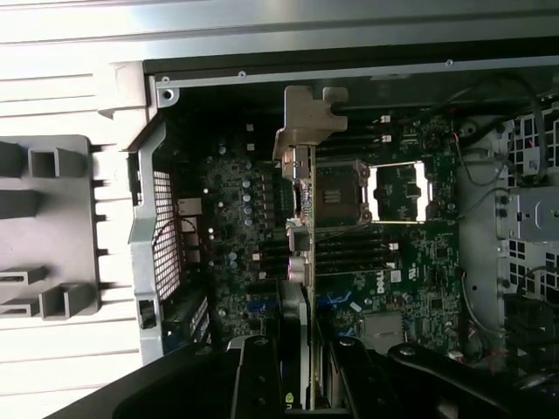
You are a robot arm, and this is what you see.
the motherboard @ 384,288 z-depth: 15.3 inches
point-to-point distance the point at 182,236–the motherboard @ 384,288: 9.1 inches
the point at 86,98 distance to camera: 15.2 inches
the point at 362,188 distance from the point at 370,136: 2.2 inches
